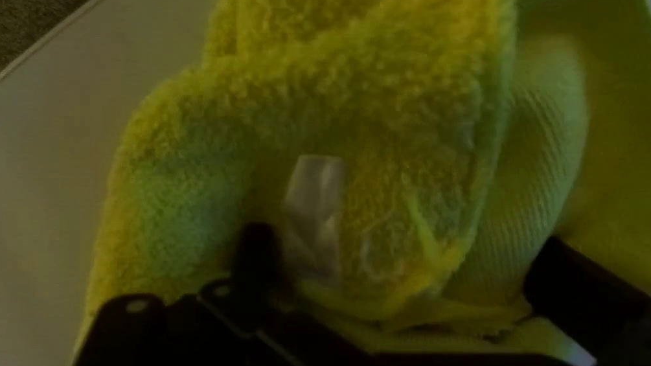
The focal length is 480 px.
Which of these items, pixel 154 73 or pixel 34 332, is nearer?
pixel 154 73

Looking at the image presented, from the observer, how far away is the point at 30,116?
0.521 ft

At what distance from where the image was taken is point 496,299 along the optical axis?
130mm

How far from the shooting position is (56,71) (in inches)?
6.01

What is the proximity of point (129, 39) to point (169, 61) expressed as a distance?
0.046 feet

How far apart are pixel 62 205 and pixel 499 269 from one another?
14.7 cm

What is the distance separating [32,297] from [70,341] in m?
0.023

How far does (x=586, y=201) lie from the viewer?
0.129 metres

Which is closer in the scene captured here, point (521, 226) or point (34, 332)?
point (521, 226)

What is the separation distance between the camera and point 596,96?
0.389 feet

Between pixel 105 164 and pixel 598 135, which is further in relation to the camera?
pixel 105 164

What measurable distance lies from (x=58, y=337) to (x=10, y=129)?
0.084 meters

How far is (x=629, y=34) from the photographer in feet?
0.364

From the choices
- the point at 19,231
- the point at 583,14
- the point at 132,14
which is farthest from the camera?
the point at 19,231

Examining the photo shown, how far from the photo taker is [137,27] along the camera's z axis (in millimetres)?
147

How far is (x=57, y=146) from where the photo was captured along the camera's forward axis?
16.2 centimetres

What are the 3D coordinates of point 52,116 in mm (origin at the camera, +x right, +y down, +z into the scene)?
(-93, -22, 158)

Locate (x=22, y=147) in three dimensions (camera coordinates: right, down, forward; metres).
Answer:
(-0.106, -0.012, 0.163)

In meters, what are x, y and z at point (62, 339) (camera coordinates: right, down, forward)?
(-0.104, 0.062, 0.186)

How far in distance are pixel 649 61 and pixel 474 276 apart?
0.214 ft

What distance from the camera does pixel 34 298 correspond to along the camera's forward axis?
182 mm

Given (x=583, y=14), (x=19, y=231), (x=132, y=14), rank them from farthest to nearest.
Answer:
1. (x=19, y=231)
2. (x=132, y=14)
3. (x=583, y=14)
